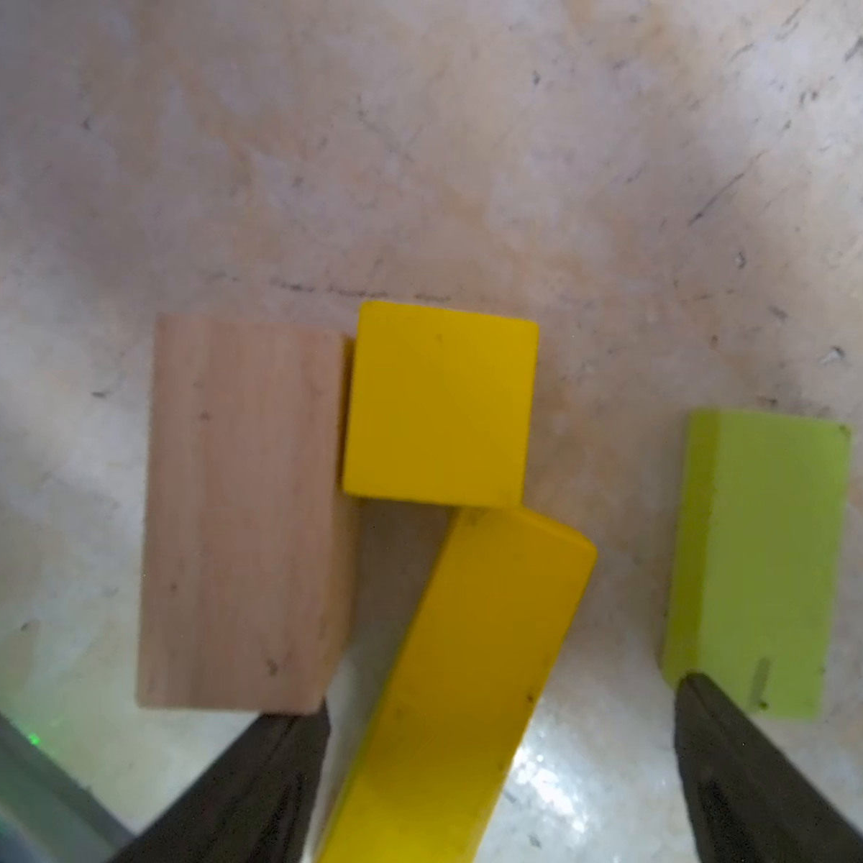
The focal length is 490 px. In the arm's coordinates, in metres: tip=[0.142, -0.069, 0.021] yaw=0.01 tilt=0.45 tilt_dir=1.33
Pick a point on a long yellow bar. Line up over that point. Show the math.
Long yellow bar: at (493, 599)
Where the gripper would land: (496, 696)
Error right in the image ≈ 0.000 m
Error up in the image ≈ 0.019 m
Image right, in the arm's axes = (cos(yaw), sin(yaw)) = (cos(0.01), sin(0.01)) = (1.000, 0.010)
Image up, in the arm's axes = (-sin(yaw), cos(yaw)) = (-0.010, 1.000)
Move = error right × image right + error up × image up = 0.000 × (1.000, 0.010) + 0.019 × (-0.010, 1.000) = (0.000, 0.019) m
New position = tip + move = (0.142, -0.069) + (0.000, 0.019) = (0.142, -0.050) m
Length of the move = √(0.000² + 0.019²) = 0.019 m
Lined up before moving (within 0.02 m)? 0.019 < 0.02, so yes
